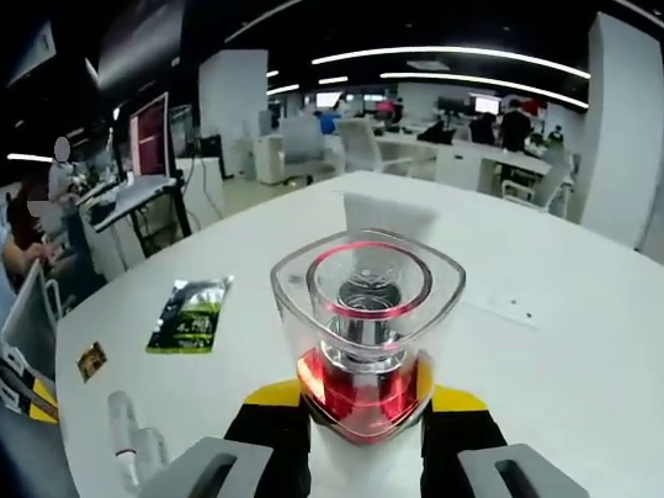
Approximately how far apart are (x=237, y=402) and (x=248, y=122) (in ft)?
13.98

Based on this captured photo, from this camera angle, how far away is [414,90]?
4.20 meters

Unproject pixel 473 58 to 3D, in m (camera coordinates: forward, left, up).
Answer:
(3.274, -2.400, 3.548)

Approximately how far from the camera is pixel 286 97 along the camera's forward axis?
4.70 m

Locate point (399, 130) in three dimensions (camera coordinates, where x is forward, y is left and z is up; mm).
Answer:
(2794, -764, 1423)

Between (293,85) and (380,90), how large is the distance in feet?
5.78

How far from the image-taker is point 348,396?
2.65 inches

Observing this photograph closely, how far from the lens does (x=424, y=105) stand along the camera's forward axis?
4216 mm

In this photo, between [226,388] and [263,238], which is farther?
[263,238]

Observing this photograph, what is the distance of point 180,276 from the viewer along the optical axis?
17.03 inches

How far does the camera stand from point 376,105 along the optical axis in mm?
4611

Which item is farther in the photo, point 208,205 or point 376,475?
point 208,205

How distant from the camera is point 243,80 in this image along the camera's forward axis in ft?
12.45

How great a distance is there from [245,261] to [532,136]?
4.37 metres

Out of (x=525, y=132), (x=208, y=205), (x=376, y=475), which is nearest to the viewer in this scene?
(x=376, y=475)

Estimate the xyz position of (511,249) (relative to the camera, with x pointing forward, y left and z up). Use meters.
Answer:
(0.450, -0.371, 0.004)

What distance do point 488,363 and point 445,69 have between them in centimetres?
525.8

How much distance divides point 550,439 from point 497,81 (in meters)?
5.22

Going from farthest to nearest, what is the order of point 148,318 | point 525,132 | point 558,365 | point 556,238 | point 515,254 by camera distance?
point 525,132 > point 556,238 > point 515,254 > point 148,318 > point 558,365

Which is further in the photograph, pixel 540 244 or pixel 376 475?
pixel 540 244

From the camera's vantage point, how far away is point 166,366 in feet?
0.84

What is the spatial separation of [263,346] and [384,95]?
5370 mm

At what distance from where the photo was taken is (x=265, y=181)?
11.909 ft
